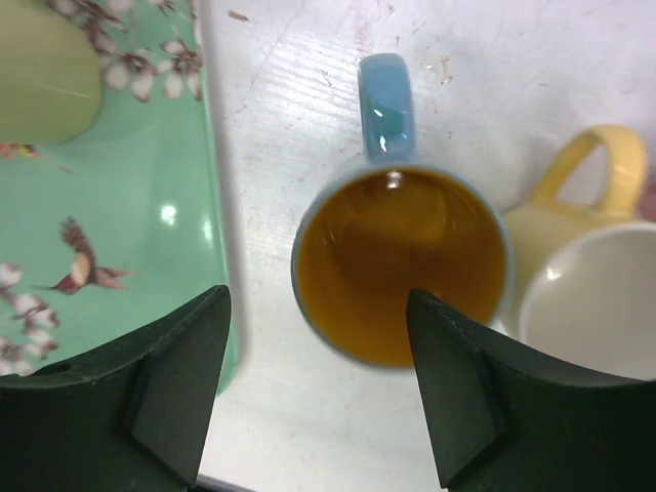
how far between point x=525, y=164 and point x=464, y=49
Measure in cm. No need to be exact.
About 8 cm.
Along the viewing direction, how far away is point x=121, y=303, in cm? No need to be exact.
About 29 cm.
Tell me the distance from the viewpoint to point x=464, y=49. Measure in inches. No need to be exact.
About 9 in.
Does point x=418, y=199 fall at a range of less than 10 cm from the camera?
No.
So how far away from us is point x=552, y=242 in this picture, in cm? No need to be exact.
About 16 cm.
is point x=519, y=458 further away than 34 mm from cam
Yes.
